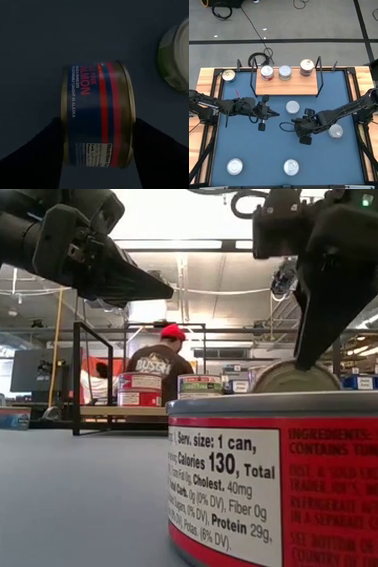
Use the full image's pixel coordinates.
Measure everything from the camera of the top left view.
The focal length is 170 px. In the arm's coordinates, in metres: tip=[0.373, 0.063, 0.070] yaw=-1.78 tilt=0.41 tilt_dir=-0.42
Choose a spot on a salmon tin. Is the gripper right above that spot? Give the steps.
Salmon tin: pixel (96, 113)
Where the gripper would land: (95, 124)
Gap right in the image ≈ -0.003 m
Gap up in the image ≈ 0.008 m
Image right, in the arm's axes = (cos(yaw), sin(yaw)) = (cos(-1.78), sin(-1.78)) = (-0.208, -0.978)
Image up, in the arm's axes = (-sin(yaw), cos(yaw)) = (0.978, -0.208)
Move = gap right · image right + gap up · image up = -0.003 · (-0.208, -0.978) + 0.008 · (0.978, -0.208) = (0.008, 0.001) m
Goal = tip + move = (0.373, 0.063) + (0.008, 0.001) = (0.381, 0.064) m
Length of the move = √(0.008² + 0.001²) = 0.008 m
Lined up (within 0.02 m)? 0.008 < 0.02, so yes
